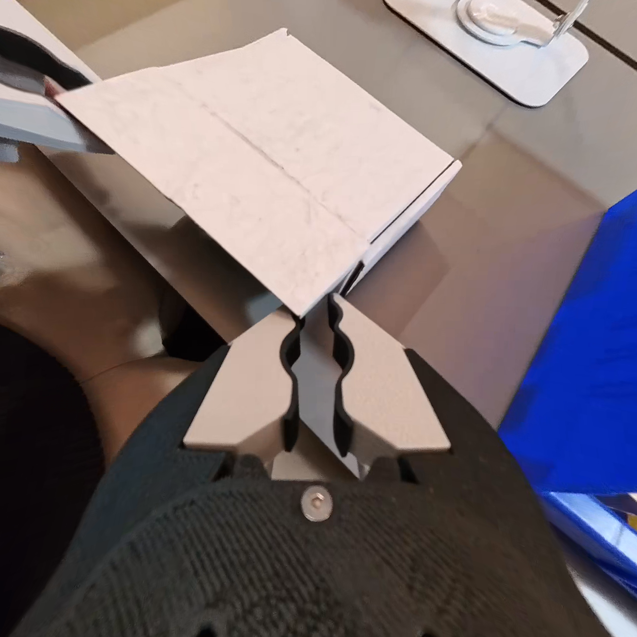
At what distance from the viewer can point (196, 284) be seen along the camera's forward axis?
179 millimetres

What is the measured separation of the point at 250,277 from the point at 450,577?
0.571 feet

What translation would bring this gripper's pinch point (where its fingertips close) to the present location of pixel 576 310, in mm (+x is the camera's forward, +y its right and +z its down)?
(39, 185, 9)

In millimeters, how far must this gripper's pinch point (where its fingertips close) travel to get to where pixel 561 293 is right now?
210

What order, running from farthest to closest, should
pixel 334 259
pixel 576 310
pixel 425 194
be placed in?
pixel 576 310
pixel 425 194
pixel 334 259

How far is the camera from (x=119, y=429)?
20.6 centimetres

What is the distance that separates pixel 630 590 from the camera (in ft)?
0.50

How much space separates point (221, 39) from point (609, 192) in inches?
15.83

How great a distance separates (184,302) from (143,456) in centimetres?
26.7

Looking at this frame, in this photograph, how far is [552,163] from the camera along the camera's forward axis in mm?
265

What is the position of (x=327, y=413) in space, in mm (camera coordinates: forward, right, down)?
(167, 5, 59)

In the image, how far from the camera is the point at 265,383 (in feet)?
0.26

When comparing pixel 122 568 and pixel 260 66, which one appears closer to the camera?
pixel 122 568

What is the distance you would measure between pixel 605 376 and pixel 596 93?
38.2 centimetres

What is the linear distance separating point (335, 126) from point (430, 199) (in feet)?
0.23

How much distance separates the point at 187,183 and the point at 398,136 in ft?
0.41

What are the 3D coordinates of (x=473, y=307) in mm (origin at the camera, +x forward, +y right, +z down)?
(205, 119, -9)

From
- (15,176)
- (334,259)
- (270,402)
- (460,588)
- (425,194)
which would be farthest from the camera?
(15,176)

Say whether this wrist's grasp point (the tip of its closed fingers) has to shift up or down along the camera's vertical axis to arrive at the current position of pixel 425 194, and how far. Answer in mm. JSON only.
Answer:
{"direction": "up", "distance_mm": 57}

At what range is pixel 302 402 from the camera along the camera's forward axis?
167mm

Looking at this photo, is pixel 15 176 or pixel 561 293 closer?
pixel 561 293

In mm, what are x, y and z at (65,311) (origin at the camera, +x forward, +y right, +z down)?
(227, -215, -6)

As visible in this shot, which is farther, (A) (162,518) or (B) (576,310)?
(B) (576,310)

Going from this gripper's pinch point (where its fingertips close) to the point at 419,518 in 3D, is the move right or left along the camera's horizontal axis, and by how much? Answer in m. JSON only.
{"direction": "right", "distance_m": 0.018}

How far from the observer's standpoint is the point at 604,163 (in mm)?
275

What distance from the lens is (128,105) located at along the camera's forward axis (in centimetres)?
12.7

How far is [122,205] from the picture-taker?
0.617 ft
